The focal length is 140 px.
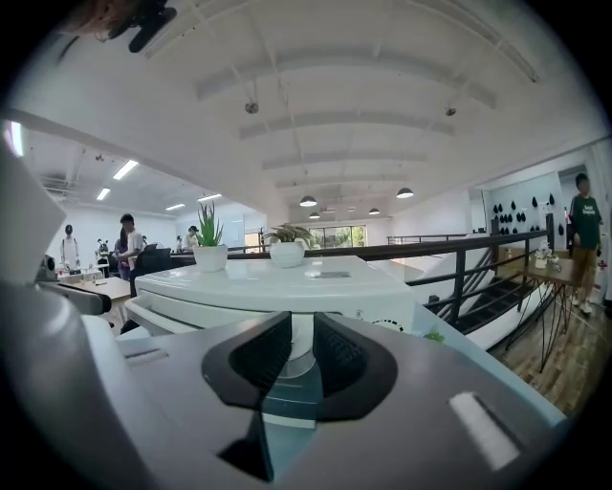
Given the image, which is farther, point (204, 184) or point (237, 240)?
point (237, 240)

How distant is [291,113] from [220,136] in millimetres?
1476

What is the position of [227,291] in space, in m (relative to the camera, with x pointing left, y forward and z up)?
(0.085, 0.140, -0.054)

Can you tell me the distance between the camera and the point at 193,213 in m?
4.283

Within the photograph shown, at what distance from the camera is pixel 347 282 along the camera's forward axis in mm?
151

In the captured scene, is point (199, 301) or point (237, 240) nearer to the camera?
point (199, 301)

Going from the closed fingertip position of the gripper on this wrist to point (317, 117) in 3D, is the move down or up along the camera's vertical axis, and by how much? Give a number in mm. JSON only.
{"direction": "up", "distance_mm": 2705}

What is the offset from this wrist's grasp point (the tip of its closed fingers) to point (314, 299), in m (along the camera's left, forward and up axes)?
(-0.014, 0.017, 0.002)

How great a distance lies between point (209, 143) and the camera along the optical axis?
201.7cm

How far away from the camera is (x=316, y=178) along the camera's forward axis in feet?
15.161

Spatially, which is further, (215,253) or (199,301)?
(215,253)

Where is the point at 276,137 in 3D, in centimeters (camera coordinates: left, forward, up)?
(68.8, 294.6, 248.3)

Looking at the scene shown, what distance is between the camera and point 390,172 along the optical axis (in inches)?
164.83

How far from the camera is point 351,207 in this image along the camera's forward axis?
572.8 cm

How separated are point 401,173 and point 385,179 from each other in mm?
607

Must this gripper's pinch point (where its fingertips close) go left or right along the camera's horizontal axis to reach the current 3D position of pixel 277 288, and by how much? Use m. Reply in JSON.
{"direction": "left", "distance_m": 0.023}

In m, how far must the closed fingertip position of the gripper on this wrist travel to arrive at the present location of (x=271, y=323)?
0.029

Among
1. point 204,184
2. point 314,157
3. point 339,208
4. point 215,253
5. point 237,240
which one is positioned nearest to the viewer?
point 215,253

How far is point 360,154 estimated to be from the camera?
358.1 cm

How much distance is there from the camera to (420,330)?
25.8cm

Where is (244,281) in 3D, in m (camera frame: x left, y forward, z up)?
(0.081, 0.177, -0.053)

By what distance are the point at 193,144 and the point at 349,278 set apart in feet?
9.497

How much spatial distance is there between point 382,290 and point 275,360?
0.344ft

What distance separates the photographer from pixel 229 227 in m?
4.826

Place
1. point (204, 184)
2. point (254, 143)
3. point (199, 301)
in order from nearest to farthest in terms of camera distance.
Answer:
point (199, 301)
point (204, 184)
point (254, 143)

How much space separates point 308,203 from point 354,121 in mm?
2449

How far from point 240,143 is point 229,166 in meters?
0.713
